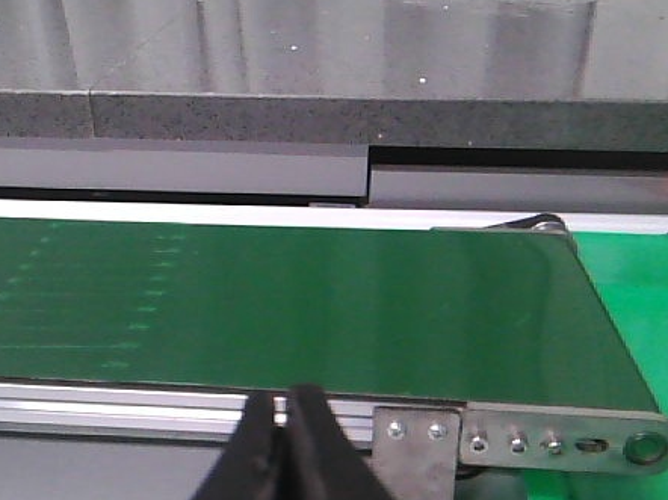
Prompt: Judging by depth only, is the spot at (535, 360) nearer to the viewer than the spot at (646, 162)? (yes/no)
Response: yes

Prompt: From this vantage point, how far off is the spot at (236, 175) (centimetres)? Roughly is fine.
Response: 61 cm

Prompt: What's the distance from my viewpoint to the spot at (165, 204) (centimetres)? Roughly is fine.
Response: 61 cm

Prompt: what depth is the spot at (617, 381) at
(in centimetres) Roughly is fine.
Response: 31 cm

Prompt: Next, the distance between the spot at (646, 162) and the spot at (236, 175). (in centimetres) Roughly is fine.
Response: 32 cm

